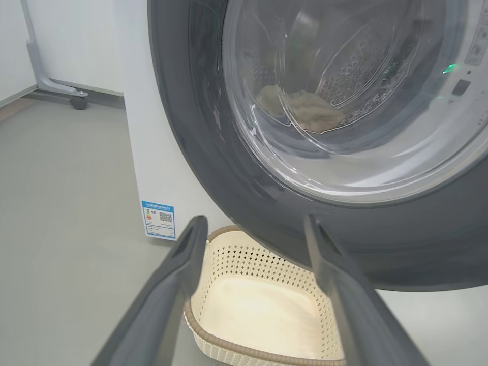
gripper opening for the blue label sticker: 5.5cm.
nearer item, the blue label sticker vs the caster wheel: The blue label sticker.
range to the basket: 46.4cm.
